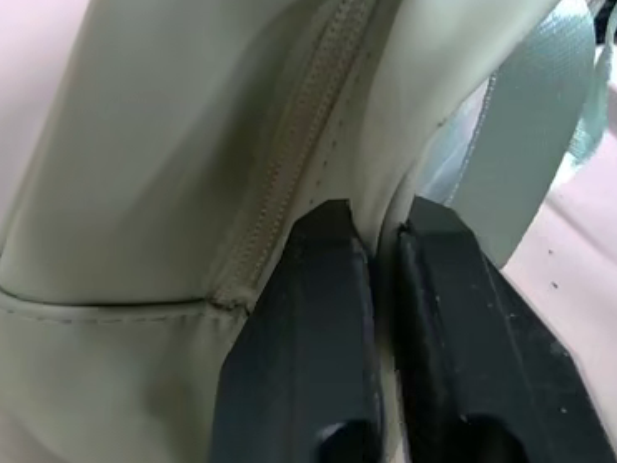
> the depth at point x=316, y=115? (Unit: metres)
0.095
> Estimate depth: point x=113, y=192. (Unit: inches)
3.6
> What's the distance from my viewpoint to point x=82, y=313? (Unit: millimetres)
105
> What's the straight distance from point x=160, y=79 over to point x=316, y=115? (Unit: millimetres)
23
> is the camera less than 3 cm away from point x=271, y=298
No.
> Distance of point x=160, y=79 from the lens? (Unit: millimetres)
87
